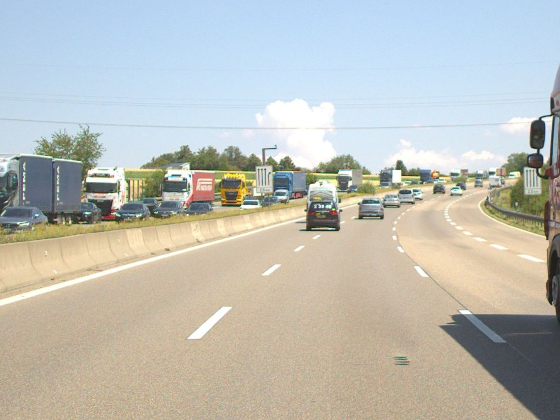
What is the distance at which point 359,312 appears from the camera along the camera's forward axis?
24.6 metres

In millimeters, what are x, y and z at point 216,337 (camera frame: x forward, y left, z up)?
(19903, 750, -1496)

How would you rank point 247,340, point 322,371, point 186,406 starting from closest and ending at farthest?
point 186,406 < point 322,371 < point 247,340

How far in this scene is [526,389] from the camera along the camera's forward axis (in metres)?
14.4

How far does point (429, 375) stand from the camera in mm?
15665

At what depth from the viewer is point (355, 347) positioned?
1860cm

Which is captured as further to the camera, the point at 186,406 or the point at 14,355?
the point at 14,355

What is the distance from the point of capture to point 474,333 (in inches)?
813

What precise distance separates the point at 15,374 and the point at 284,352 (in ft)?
11.0

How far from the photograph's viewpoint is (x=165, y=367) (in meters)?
16.1

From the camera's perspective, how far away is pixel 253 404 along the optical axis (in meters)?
13.2

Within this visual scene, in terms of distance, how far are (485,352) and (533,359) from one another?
792 mm

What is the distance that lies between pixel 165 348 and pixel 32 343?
5.39ft

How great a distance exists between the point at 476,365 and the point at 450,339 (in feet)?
10.7

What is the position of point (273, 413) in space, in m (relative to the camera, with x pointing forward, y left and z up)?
(12.71, 0.05, -1.53)

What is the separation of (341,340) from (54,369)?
4.49 m

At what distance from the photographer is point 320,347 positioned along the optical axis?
1851 centimetres

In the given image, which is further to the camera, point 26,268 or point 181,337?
point 26,268

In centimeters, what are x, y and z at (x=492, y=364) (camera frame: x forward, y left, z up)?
(1660, -211, -152)

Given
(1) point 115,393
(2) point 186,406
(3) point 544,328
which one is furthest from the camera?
(3) point 544,328

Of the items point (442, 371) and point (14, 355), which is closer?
point (442, 371)

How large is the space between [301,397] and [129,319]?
9.31 metres

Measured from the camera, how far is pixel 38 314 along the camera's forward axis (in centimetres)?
2357
